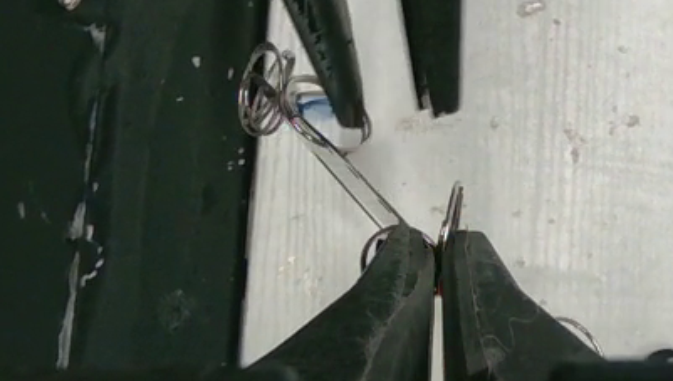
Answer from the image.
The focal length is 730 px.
what is distance of the point at x=116, y=202 to the camera
Answer in a sentence.
The point at x=116, y=202 lies at roughly 12 in from the camera.
Range to the point at x=205, y=225? Answer in a sentence.
The image puts the point at x=205, y=225 at a depth of 12 in.
Is the point at x=356, y=108 less than 2.7 in from the camera? Yes or no?
no
In this image, is the point at x=67, y=346 over 6 in away from the camera? Yes or no?
yes
What's the depth of the point at x=125, y=20 in this frame? Answer in a sentence.
The camera sees the point at x=125, y=20 at a depth of 12 in.
